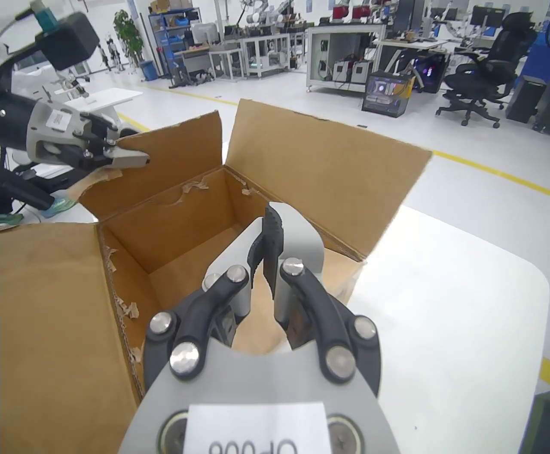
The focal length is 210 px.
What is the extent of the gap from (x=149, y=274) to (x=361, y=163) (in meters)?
0.409

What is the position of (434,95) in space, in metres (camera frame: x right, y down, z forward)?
(2.401, -1.795, 2.759)

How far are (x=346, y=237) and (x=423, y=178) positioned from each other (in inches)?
67.74

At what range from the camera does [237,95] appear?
11.516 ft

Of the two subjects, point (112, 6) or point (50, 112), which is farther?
point (112, 6)

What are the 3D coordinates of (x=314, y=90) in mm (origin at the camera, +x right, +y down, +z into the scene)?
(757, -2106, 3281)

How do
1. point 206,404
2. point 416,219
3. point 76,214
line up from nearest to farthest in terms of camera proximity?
point 206,404 → point 416,219 → point 76,214

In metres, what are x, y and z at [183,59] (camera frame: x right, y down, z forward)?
(-1.846, -3.513, 4.350)

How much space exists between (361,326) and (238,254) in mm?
59

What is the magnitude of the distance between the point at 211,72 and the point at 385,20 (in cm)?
380.5

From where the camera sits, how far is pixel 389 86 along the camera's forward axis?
7.368 feet

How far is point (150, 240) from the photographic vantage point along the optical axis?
365 mm

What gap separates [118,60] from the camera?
4983 mm

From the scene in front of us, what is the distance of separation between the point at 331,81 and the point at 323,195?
3.488 m

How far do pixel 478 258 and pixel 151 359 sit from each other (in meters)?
0.539

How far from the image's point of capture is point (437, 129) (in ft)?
6.656

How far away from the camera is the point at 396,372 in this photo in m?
0.270

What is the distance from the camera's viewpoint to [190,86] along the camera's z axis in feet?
14.302

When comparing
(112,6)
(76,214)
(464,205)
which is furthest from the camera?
(112,6)

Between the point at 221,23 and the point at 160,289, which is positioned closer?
the point at 160,289

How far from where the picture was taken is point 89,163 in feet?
0.715

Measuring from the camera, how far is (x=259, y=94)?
338.8 cm

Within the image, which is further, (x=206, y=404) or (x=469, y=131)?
(x=469, y=131)
